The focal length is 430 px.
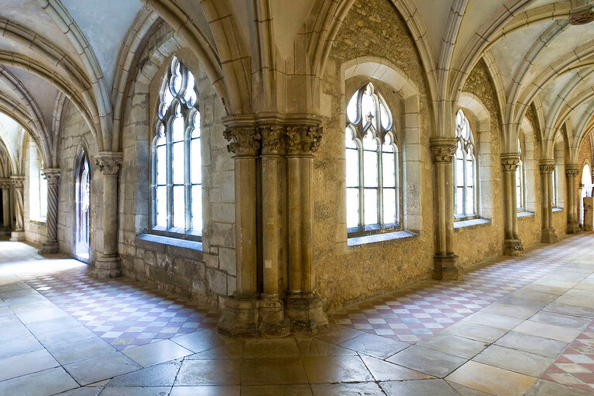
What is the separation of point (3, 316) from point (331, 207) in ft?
13.3

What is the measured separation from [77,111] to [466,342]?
30.1 feet

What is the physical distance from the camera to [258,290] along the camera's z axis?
4257 millimetres

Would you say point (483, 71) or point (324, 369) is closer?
point (324, 369)

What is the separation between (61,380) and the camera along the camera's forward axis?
9.65ft

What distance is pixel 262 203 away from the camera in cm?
426

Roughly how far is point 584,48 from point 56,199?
13.0m

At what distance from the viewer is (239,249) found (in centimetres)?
429

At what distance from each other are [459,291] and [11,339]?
549 centimetres

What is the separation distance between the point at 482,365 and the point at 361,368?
0.94m

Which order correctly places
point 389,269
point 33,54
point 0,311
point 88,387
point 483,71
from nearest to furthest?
point 88,387
point 0,311
point 389,269
point 33,54
point 483,71

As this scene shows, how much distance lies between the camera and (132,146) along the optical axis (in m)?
6.93

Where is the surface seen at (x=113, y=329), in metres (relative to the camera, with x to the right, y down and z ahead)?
(-1.90, 1.36, 4.20)

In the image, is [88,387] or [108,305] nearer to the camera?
[88,387]

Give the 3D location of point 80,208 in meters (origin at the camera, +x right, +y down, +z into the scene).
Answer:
(-5.07, 0.25, 9.47)

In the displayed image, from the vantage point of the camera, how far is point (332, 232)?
5.03 meters

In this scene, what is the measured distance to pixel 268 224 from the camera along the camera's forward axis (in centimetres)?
422

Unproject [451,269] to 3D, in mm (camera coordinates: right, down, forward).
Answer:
(2382, 1123, 6956)

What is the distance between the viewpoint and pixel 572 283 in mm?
6797

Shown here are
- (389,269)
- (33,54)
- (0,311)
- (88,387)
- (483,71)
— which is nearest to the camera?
(88,387)

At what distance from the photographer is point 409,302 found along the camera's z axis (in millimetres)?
5522

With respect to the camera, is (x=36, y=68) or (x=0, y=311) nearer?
(x=0, y=311)

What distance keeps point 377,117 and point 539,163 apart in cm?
840
